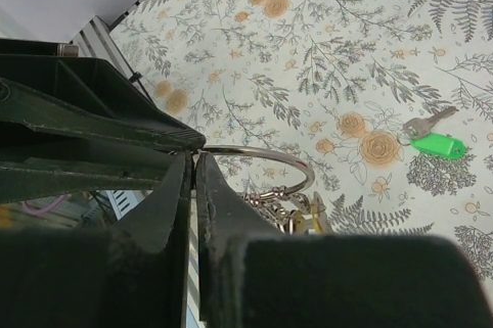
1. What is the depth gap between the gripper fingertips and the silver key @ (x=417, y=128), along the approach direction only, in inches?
6.6 inches from the fingertips.
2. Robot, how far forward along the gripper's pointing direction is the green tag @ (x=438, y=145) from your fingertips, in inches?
Something like 5.7 inches.
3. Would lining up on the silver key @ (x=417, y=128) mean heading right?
Yes
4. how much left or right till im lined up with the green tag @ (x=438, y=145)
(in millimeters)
Roughly 238 millimeters right for the green tag @ (x=438, y=145).
